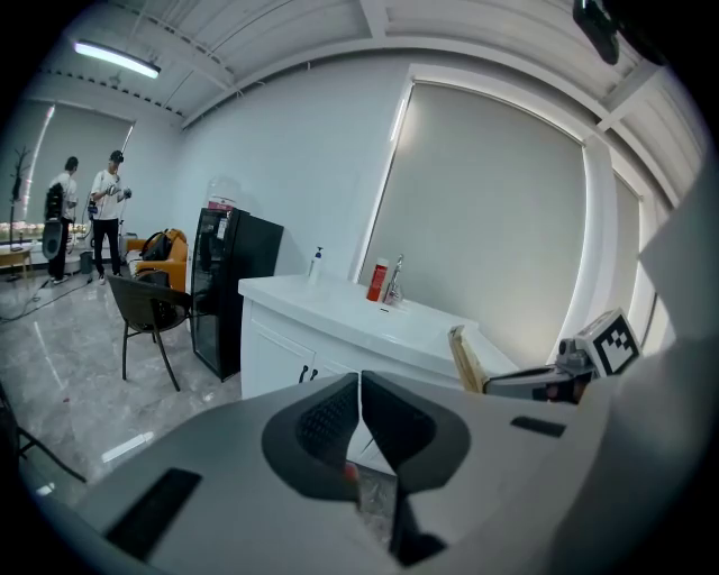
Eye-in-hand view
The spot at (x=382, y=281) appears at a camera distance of 827 mm.
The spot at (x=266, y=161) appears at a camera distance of 1060 mm.
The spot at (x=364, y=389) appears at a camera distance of 96 mm.
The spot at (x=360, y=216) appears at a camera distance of 923 mm.
